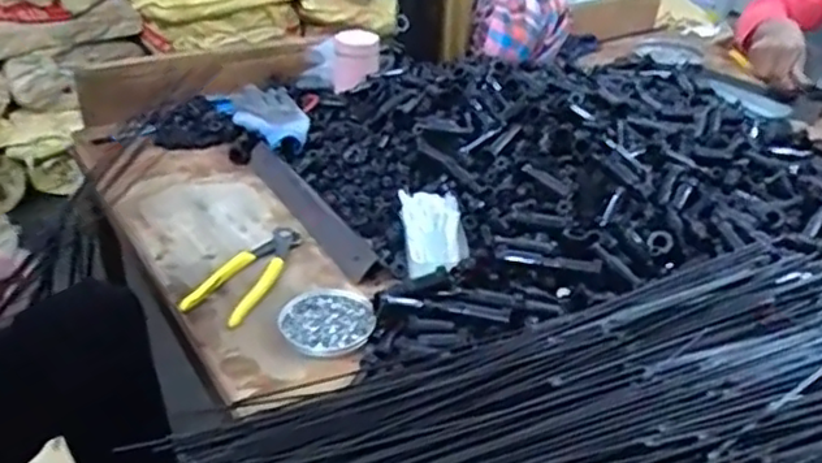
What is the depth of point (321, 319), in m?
0.74
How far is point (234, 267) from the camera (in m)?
0.80
